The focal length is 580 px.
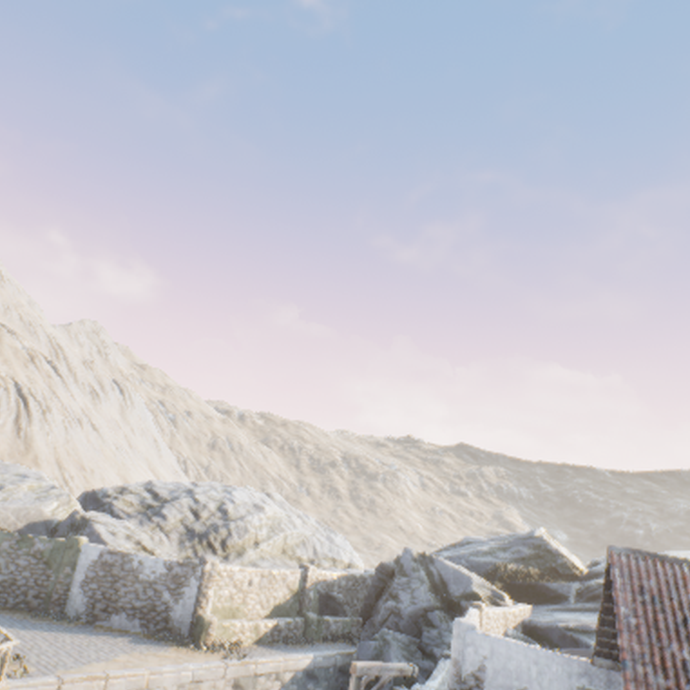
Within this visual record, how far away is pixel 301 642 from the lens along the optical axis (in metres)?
26.3

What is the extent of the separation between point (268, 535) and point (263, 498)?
17.2ft

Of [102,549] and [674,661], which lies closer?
[674,661]

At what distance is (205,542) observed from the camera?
3171cm

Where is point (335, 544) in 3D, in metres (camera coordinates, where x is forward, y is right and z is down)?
(39.02, -0.61, 13.50)

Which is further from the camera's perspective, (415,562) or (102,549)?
(415,562)

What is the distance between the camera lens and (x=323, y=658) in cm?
2436

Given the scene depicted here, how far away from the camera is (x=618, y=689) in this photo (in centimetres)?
1580

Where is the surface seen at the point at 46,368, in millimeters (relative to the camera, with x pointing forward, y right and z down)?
(69982, -36065, 2973)

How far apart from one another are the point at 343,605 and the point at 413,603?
5053 mm

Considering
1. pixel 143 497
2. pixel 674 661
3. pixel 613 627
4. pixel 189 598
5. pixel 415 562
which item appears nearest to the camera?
pixel 674 661

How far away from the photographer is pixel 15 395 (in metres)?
57.2

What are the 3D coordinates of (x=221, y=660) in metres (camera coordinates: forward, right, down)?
(21.69, -4.62, 11.85)

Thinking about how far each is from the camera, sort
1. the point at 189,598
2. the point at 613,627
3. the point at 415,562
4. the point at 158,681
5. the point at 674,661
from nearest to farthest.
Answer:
the point at 674,661
the point at 613,627
the point at 158,681
the point at 189,598
the point at 415,562

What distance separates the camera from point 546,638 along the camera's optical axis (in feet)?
82.7

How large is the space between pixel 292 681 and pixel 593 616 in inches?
556

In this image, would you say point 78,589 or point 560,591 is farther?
point 560,591

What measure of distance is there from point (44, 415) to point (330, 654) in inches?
1835

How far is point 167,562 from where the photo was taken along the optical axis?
24573 mm

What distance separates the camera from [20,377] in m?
62.4

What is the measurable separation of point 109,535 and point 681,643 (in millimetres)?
24667

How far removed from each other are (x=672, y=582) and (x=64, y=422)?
61820mm

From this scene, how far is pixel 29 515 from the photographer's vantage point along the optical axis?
29.2 m
